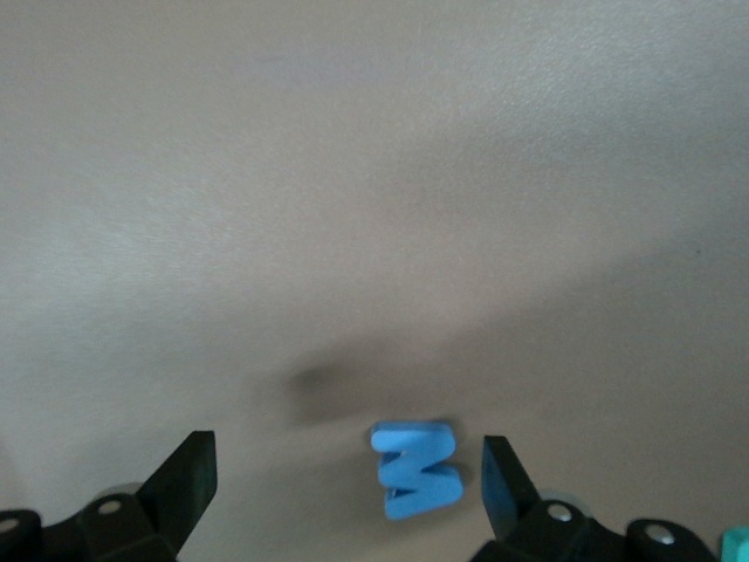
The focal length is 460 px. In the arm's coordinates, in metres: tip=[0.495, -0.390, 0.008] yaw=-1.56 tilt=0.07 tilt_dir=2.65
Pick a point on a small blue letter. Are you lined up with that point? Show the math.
Small blue letter: pixel (416, 470)
Spot straight below the gripper: (353, 436)
Gap right in the picture ≈ 0.025 m
Gap up in the picture ≈ -0.011 m
Picture right, in the arm's axes = (cos(yaw), sin(yaw)) = (cos(-1.56), sin(-1.56)) = (0.011, -1.000)
Picture up, in the arm's axes = (-sin(yaw), cos(yaw)) = (1.000, 0.011)
Move = gap right · picture right + gap up · picture up = 0.025 · (0.011, -1.000) + (-0.011) · (1.000, 0.011) = (-0.011, -0.025) m
New position = tip + move = (0.495, -0.390) + (-0.011, -0.025) = (0.484, -0.415) m
Distance to move = √((-0.011)² + (-0.025)²) = 0.027 m
Lined up (within 0.02 m)? 0.027 ≥ 0.02, so no
